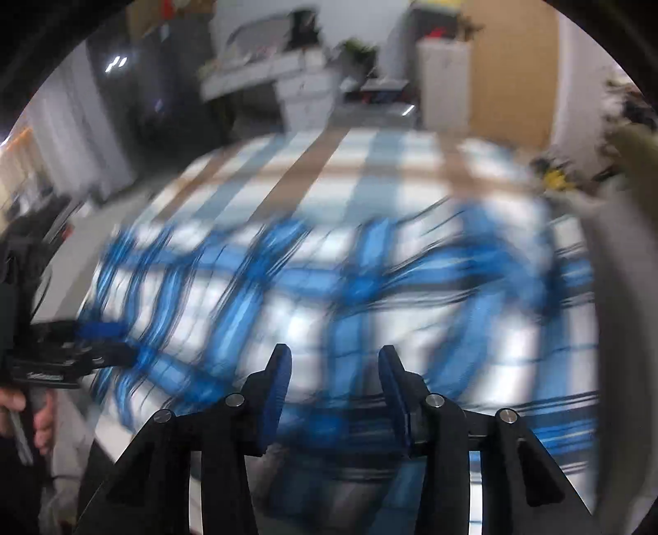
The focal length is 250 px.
Input: Find the distance between the surface at (490, 137) and the surface at (150, 398). Report lengths in cm.
Output: roughly 213.7 cm
Input: Along the viewing direction, how far away is the surface at (174, 138)? Report lengths in cm.
Output: roughly 152.6 cm
Input: does the surface at (413, 398) sit further than 6 cm away from the lens
Output: yes
Input: What's the depth of the surface at (309, 181) in this frame? Report lengths in cm.
Output: roughly 36.1 cm
Input: How far from the camera would you say the surface at (490, 137) is? Report lengths in cm.
Output: roughly 138.1 cm
